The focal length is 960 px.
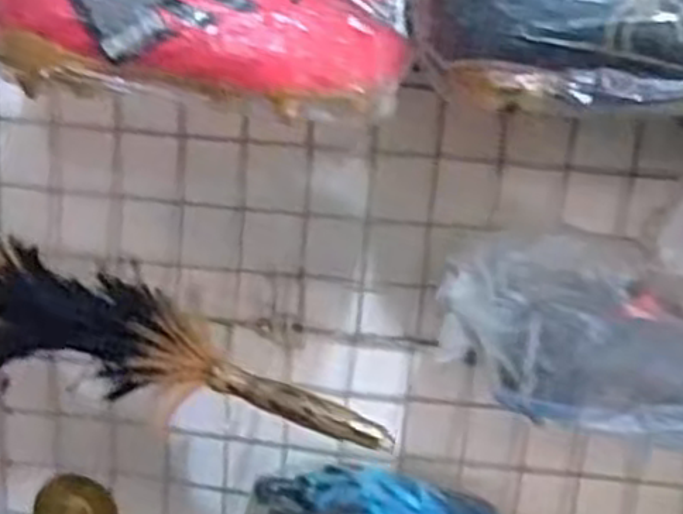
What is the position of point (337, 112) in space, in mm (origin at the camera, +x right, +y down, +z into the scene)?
(-2, -84, 551)

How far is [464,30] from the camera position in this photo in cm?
56.0

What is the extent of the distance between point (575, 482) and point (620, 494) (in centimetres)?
3.9

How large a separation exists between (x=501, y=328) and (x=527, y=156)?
0.171m

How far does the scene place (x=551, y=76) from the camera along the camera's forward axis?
55.7 cm

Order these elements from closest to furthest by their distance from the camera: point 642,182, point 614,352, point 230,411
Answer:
1. point 614,352
2. point 642,182
3. point 230,411

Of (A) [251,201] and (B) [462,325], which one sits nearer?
(B) [462,325]

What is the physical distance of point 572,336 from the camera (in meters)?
0.606

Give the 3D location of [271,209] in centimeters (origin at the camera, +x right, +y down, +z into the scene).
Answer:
(-5.6, -3.8, 75.5)

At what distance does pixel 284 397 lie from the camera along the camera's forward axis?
0.625 metres

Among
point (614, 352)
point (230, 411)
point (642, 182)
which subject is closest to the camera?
point (614, 352)

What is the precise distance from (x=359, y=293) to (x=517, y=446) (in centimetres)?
19.0

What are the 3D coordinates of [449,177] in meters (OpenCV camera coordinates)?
(0.083, -0.061, 0.737)

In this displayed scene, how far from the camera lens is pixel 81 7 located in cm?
52.6

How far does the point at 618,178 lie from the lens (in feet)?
2.433

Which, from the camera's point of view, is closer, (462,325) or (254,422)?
(462,325)

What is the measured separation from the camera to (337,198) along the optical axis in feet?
2.449

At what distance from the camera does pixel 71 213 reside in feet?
2.464

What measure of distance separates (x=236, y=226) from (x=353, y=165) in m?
0.107

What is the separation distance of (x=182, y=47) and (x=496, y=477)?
0.480m

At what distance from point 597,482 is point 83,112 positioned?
0.518m

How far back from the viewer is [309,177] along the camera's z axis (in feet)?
2.431
